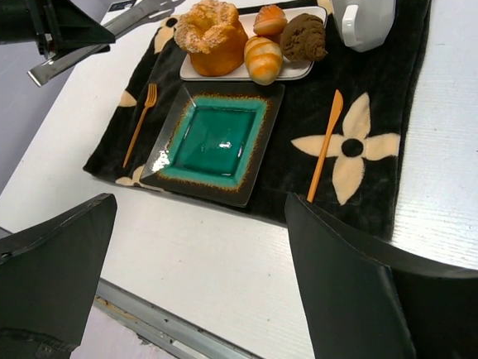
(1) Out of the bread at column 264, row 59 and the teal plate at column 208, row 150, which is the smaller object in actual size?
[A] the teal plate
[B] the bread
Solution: [B] the bread
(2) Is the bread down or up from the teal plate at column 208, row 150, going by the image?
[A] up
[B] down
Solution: [A] up
